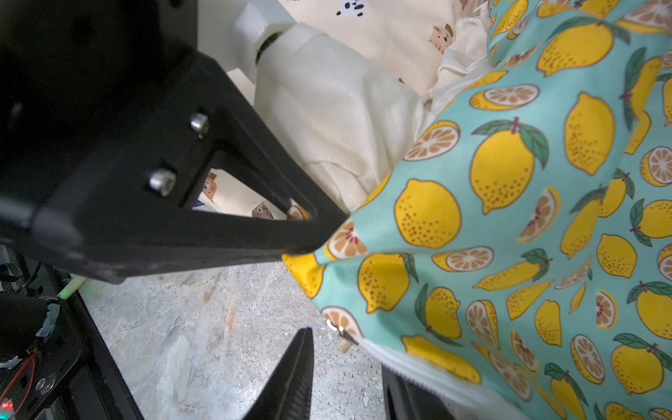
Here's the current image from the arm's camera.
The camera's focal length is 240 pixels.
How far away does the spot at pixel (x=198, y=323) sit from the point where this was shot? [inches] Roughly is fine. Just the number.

9

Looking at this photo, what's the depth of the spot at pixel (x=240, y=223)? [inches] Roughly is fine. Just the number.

3

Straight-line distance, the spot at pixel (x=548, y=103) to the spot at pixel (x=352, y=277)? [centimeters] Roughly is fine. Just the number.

7

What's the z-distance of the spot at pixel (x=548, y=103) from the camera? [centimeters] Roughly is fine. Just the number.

7

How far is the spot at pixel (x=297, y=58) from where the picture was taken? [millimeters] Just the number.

112

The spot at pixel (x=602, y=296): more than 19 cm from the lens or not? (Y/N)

N.

